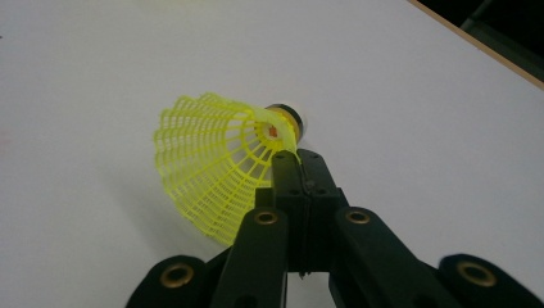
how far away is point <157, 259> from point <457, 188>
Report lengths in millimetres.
approximately 199 mm
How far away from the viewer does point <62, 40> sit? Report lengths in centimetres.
approximately 17.8 cm
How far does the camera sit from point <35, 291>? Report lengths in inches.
approximately 4.0 in
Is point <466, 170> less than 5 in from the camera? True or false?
false
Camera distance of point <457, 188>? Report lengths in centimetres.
approximately 19.7 cm
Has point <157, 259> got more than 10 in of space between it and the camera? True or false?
false
